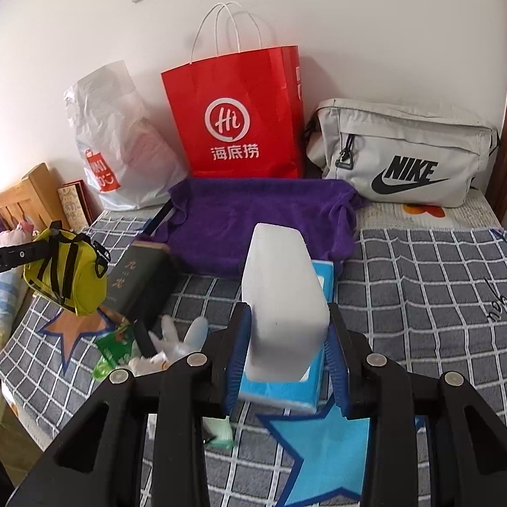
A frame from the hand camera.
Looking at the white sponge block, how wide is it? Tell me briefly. Something like 3.5 centimeters.
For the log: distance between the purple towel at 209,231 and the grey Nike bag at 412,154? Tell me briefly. Somewhere around 36.9 centimeters.
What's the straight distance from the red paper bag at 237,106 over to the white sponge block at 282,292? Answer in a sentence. They're about 38.9 centimeters apart.
